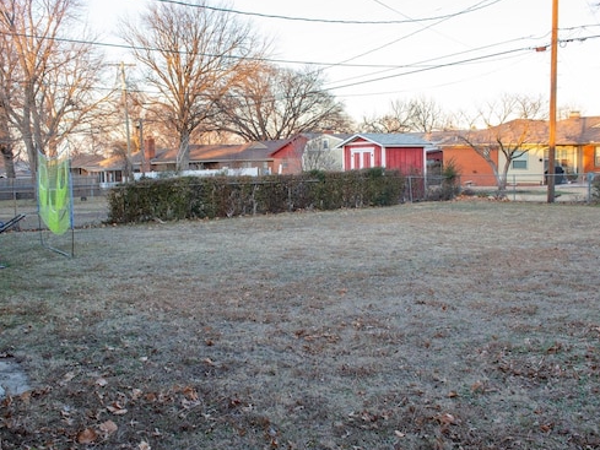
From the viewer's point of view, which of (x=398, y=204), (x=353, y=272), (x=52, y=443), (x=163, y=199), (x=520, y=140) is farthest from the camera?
(x=520, y=140)

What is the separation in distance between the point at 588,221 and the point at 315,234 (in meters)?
7.27

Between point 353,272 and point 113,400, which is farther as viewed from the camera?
point 353,272

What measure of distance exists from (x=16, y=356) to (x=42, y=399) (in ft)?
3.45

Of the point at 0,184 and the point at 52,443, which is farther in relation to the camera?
the point at 0,184

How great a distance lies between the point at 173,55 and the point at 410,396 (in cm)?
3818

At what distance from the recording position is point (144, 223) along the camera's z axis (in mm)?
16786

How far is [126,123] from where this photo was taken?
1349 inches

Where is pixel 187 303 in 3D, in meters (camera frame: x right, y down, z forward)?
(-1.28, 0.89, 6.48)

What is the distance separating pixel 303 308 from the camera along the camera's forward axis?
629 centimetres

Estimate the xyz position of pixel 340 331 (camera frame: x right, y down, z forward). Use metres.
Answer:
(0.37, 0.99, 5.36)

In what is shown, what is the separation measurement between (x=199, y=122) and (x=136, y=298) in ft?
119

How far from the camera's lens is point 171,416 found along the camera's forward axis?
11.4 ft

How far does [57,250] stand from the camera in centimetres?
1087

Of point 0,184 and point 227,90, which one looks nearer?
point 0,184

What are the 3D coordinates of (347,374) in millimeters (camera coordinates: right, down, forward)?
(347, 1092, 4224)

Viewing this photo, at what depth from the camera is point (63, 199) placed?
1070cm

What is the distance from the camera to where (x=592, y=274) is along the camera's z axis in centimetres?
800

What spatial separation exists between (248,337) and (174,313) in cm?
121

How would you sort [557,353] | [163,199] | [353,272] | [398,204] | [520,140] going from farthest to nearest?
[520,140], [398,204], [163,199], [353,272], [557,353]

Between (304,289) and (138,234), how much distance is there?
25.3 feet

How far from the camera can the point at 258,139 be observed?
2068 inches

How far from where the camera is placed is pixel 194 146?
161 ft
